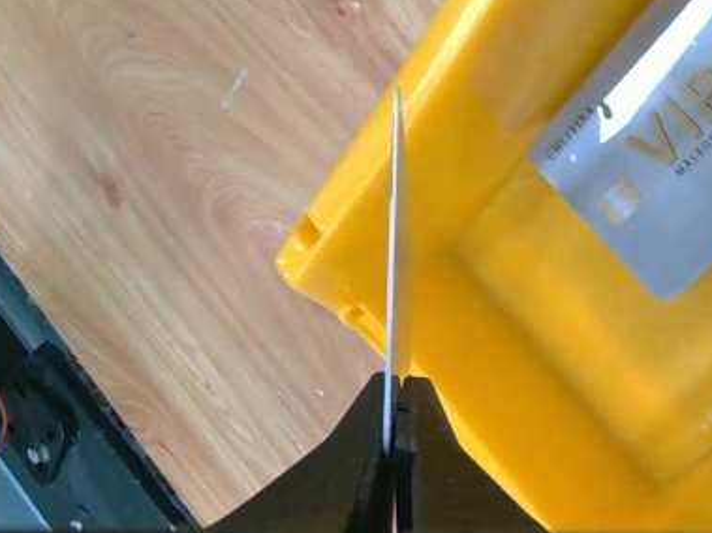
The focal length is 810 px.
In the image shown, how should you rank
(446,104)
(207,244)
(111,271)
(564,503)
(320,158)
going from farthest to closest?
(111,271) > (207,244) > (320,158) > (564,503) > (446,104)

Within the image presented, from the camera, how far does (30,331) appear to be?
19.14 inches

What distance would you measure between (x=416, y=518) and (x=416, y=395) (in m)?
0.050

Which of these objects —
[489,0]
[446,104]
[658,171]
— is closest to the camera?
[489,0]

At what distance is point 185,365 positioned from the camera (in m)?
0.387

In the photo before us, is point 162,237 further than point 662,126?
Yes

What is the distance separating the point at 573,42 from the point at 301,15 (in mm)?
127

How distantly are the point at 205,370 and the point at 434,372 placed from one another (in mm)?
175

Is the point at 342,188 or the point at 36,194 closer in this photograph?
the point at 342,188

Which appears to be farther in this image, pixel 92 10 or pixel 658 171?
pixel 92 10

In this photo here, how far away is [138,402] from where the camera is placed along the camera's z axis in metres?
0.426

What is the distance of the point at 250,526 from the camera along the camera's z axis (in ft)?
0.263

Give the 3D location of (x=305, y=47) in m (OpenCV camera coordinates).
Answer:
(-0.017, -0.075, 0.283)

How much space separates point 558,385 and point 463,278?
0.045 m

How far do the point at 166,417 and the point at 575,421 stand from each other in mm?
238

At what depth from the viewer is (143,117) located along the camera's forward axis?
13.96 inches

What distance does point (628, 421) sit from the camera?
23.5 centimetres

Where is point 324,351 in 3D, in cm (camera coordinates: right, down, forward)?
(-1.2, 3.4, 32.1)

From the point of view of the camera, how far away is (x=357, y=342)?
0.306m

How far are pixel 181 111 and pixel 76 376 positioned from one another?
207 mm

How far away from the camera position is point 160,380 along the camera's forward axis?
0.406 m

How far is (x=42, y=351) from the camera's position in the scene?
0.480 m

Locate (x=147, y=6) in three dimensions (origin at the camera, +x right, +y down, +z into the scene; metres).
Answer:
(-0.082, -0.103, 0.333)
